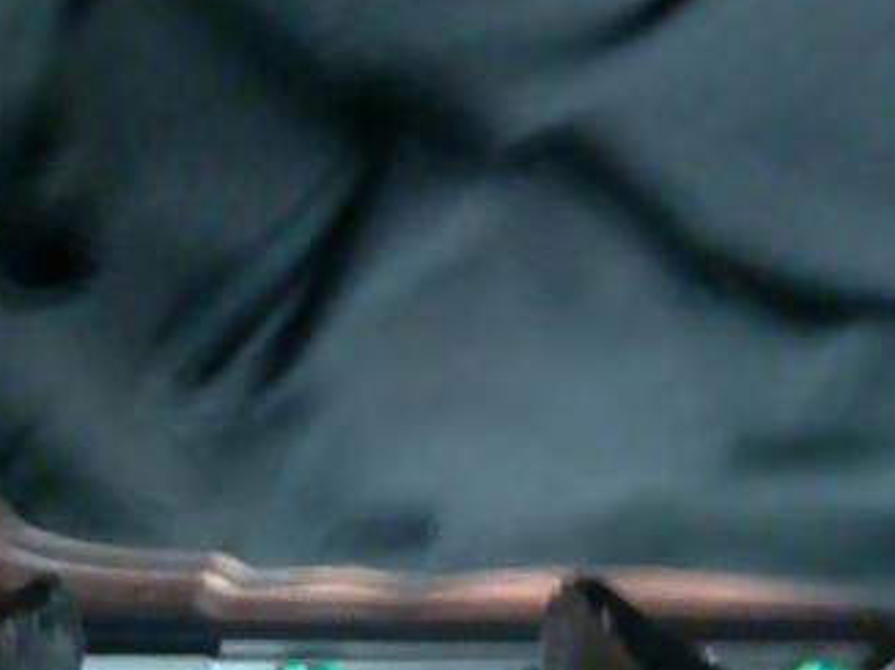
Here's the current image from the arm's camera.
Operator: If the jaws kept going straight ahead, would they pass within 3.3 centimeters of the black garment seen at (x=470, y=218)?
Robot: No
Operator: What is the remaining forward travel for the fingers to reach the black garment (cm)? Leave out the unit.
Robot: 15.3
